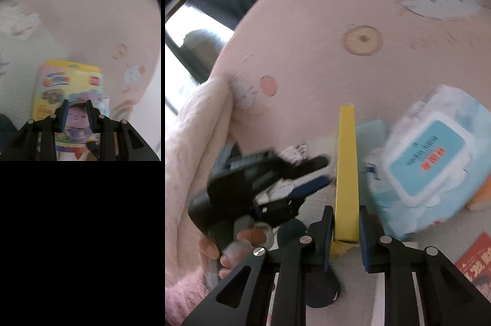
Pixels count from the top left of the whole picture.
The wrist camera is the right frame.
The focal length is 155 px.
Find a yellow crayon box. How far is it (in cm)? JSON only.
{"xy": [346, 173], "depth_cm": 13.2}
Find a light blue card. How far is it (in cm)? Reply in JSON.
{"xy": [370, 130], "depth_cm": 28.6}
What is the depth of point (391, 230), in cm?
13.2
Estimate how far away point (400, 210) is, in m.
0.133
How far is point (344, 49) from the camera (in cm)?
22.9
